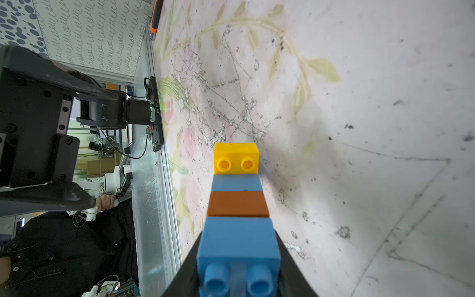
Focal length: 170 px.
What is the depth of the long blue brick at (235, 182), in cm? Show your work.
Physical span ≈ 3.1 cm
Edge pixels: (212, 183), (260, 182)
Span in the image = sqrt((260 - 212)^2 + (183 - 182)^2) = 48 px
Distance from the camera = focal length * physical span / span in the image = 170 * 3.1 / 48 = 11.0 cm
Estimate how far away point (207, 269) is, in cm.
6.3
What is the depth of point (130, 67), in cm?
69.0
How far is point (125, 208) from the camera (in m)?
1.025
